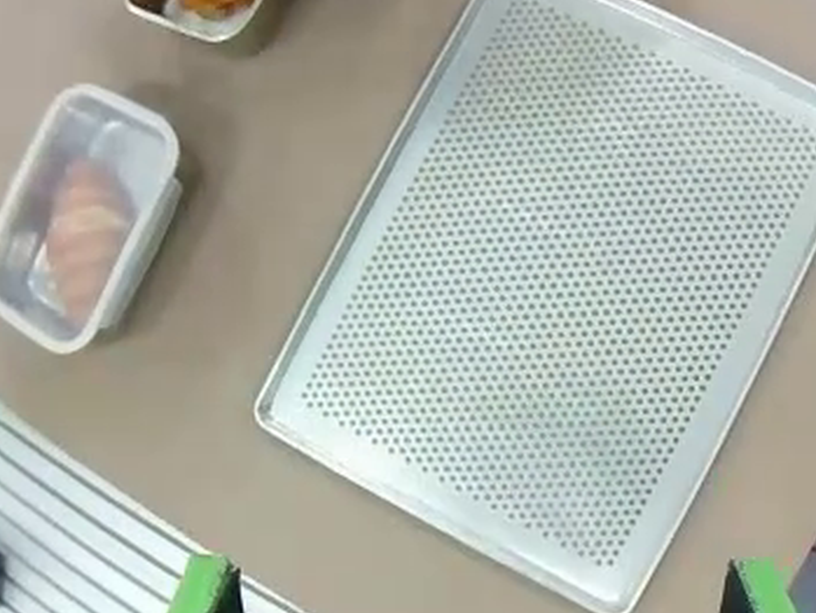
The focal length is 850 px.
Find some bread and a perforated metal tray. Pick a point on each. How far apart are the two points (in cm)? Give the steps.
Bread: pixel (92, 207), depth ~ 61.6 cm
Perforated metal tray: pixel (538, 324), depth ~ 59.8 cm
Gap in the image plane ~ 35.8 cm
Depth gap = 61.6 - 59.8 = 1.8 cm
Total distance = sqrt(gap in the image plane**2 + depth gap**2) = sqrt(35.8**2 + 1.8**2) = 35.8 cm
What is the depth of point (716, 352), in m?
0.58
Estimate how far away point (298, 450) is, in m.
0.61
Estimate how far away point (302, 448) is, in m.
0.60
